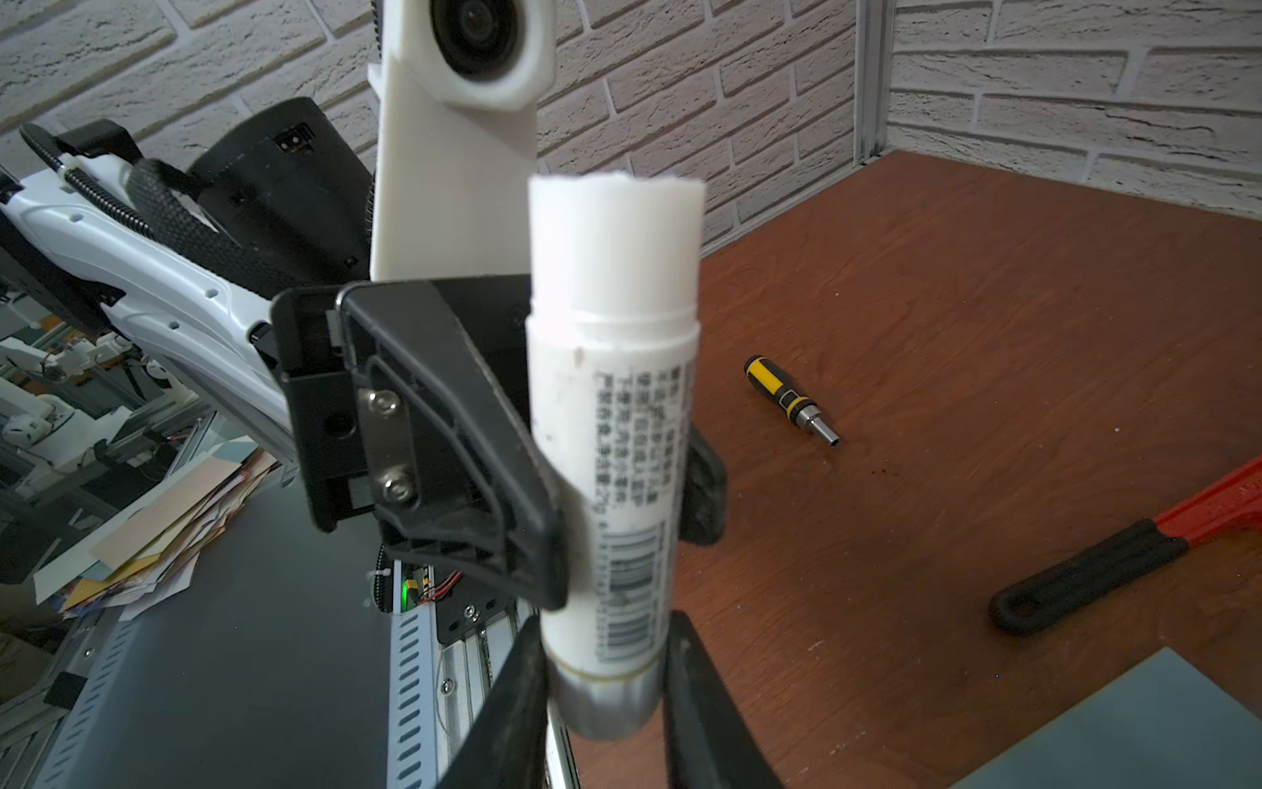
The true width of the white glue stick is 2 cm.
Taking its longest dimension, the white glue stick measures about 9 cm.
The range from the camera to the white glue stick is 6 cm.
